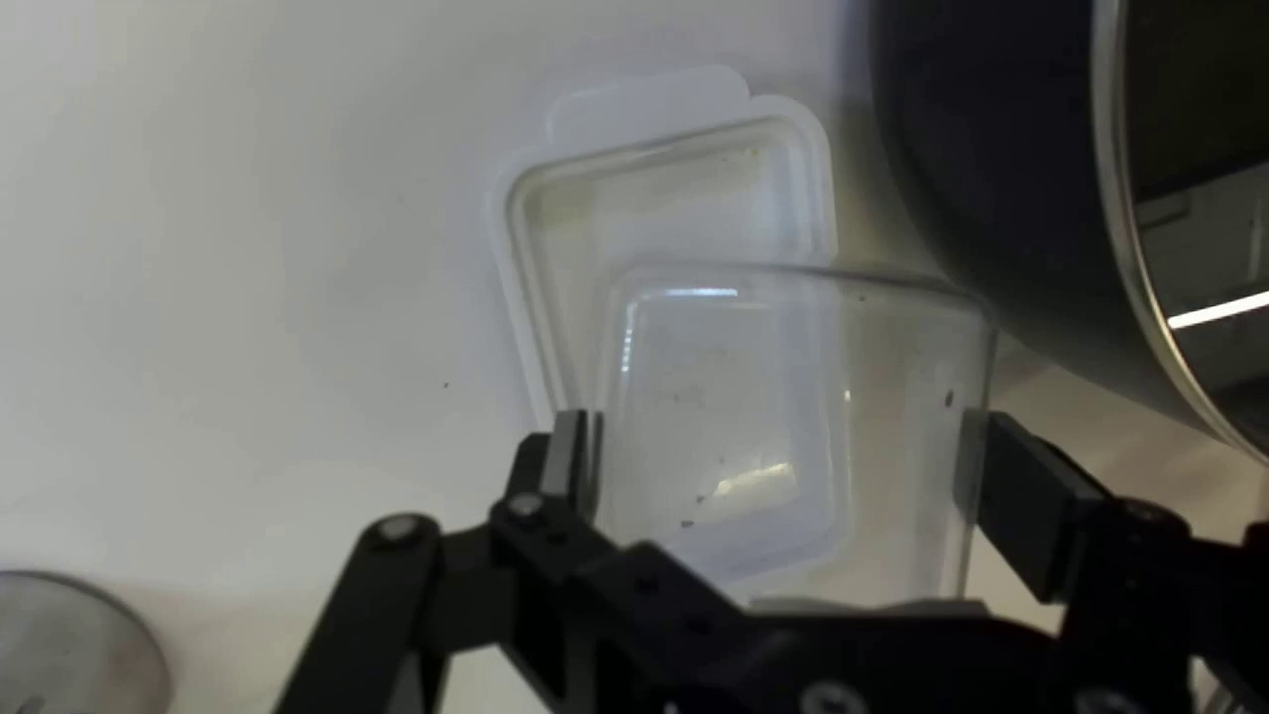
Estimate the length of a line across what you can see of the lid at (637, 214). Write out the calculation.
True size ≈ 11.2 cm
Opposite edges: (505, 293), (810, 112)
Size in the image = √((810 - 505)² + (293 - 112)²) = 355 px
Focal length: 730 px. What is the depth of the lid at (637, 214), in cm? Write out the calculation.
Distance from the camera = focal length · true size / size in the image = 730 · 11.2 / 355 = 23.0 cm
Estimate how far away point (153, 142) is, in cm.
20.7
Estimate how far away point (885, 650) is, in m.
0.091
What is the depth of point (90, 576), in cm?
24.4
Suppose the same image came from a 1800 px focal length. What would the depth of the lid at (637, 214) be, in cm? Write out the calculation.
Distance from the camera = focal length · true size / size in the image = 1800 · 11.2 / 355 = 56.8 cm
